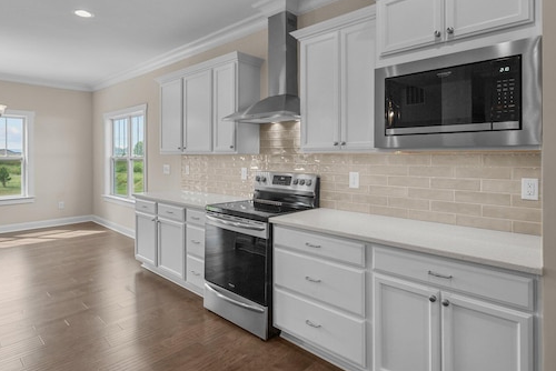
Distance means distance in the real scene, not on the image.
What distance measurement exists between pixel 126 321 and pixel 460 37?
3176 millimetres

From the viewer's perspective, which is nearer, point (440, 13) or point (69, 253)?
point (440, 13)

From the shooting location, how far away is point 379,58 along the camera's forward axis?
2.29 metres

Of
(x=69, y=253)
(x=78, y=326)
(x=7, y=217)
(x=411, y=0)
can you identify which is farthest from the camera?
(x=7, y=217)

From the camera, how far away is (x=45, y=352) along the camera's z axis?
252 cm

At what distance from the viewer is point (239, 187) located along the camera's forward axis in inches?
156

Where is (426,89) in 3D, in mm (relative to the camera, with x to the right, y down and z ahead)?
(880, -572, 2087)

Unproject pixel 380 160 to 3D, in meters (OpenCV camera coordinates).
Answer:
(0.79, -0.19, 2.72)

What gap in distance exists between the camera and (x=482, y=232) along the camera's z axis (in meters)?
2.14

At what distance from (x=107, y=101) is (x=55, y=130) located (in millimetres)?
1150

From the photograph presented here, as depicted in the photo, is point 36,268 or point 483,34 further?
point 36,268

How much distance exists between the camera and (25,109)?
6.31 meters

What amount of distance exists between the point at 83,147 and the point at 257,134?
16.5ft

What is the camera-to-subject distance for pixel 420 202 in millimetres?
2517

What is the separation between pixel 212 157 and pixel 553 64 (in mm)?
3474

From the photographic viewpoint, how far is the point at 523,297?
5.05ft

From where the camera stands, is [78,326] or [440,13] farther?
[78,326]

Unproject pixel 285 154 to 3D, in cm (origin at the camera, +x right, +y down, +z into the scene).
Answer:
(7, -30, 346)

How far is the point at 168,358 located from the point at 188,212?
138 centimetres

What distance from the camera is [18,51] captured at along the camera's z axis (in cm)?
479

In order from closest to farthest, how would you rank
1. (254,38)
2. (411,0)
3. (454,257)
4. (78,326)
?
(454,257) → (411,0) → (78,326) → (254,38)

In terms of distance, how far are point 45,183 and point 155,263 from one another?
4112 mm

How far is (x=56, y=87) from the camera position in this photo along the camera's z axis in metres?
6.64
